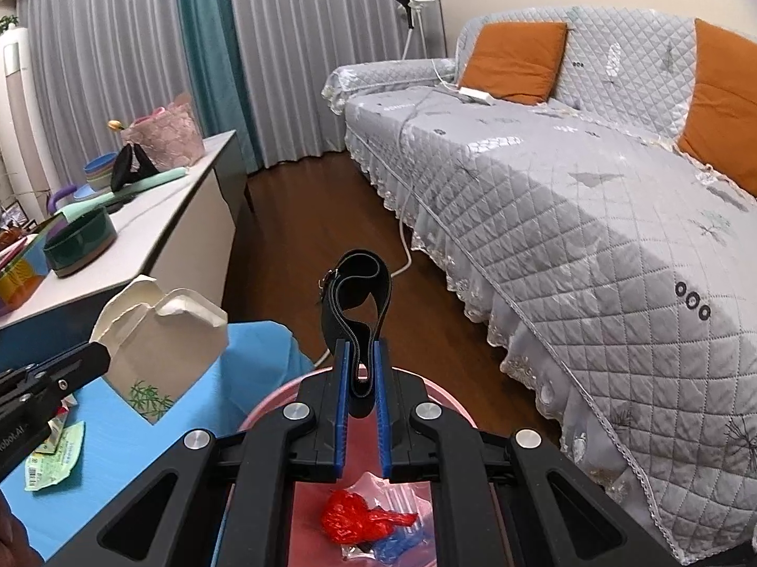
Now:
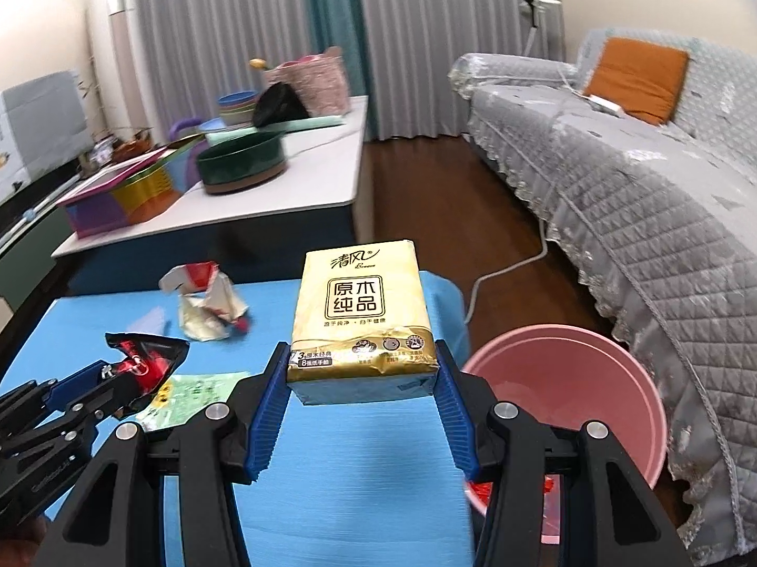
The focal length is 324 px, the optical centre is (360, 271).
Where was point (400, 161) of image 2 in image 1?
[287, 186]
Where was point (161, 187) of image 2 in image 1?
[25, 275]
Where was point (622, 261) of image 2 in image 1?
[480, 264]
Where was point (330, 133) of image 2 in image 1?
[167, 190]
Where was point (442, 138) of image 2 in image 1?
[328, 156]
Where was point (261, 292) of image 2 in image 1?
hidden
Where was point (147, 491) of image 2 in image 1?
on the gripper
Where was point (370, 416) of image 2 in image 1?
hidden
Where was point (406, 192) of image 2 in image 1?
[285, 220]
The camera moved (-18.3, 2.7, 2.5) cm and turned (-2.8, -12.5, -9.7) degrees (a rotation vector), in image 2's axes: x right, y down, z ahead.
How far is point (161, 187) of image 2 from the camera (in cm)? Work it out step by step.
Match in image 1: (25, 275)
Lens distortion: too large to triangulate
Depth ≈ 42.3 cm
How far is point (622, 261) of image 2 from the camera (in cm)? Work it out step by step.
Match in image 1: (480, 264)
Lens distortion: too large to triangulate
Depth ≈ 50.0 cm
